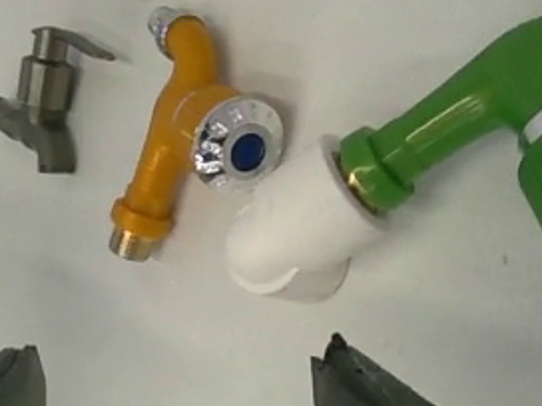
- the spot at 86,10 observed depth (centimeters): 43.9
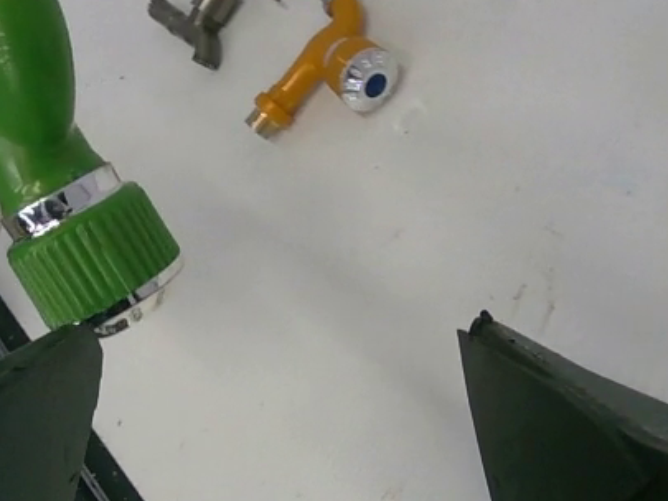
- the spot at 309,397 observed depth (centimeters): 36.1
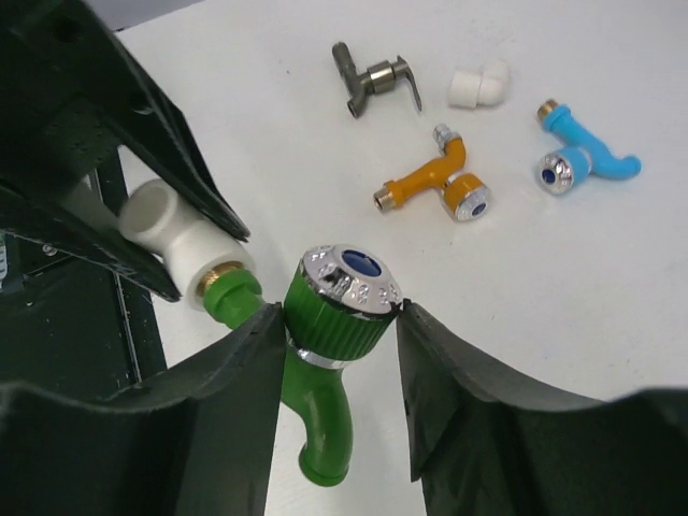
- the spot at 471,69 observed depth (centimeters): 42.8
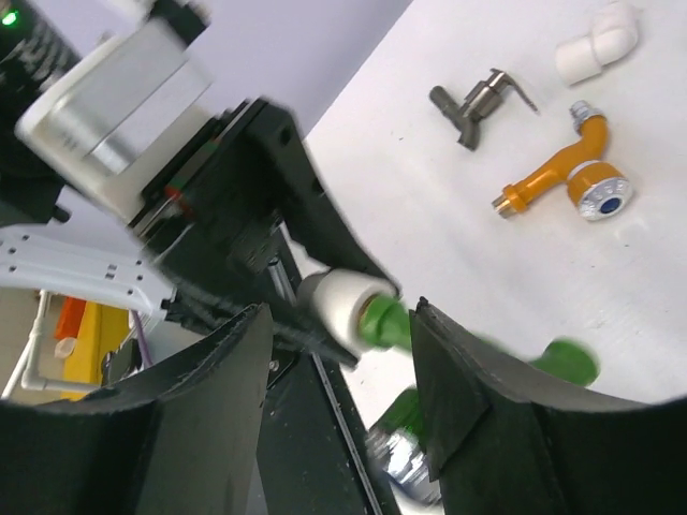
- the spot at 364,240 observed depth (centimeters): 51.0
